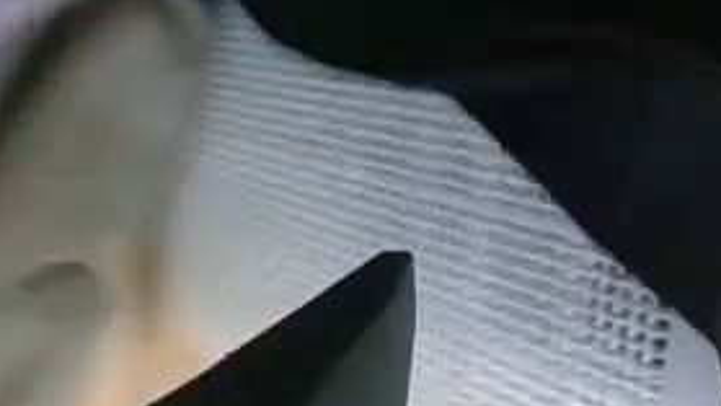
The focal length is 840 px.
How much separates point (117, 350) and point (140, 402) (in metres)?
0.02

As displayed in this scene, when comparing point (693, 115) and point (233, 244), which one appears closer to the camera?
point (693, 115)

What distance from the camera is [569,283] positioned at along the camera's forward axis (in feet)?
0.56

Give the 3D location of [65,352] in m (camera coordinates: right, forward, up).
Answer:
(-0.087, 0.269, -0.045)

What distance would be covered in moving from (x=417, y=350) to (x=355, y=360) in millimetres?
128

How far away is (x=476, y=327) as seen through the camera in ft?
0.63

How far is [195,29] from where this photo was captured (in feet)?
0.89

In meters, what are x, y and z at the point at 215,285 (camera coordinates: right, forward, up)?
(-0.044, 0.276, -0.026)

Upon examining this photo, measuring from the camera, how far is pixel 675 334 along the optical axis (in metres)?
0.15

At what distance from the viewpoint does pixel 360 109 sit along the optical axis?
0.22m

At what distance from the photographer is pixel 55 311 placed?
26.4cm

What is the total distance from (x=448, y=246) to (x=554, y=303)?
33 millimetres

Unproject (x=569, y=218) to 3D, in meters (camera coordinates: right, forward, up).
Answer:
(0.044, 0.171, -0.003)

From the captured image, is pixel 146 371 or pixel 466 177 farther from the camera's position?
pixel 146 371

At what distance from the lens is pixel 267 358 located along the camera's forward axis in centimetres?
7.8

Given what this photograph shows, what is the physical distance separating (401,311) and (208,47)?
7.51 inches

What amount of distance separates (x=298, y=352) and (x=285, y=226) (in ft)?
0.55

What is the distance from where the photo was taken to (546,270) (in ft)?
0.58

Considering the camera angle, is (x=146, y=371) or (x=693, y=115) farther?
(x=146, y=371)

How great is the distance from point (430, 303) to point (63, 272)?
0.394 ft

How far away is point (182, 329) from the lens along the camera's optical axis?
0.29 meters
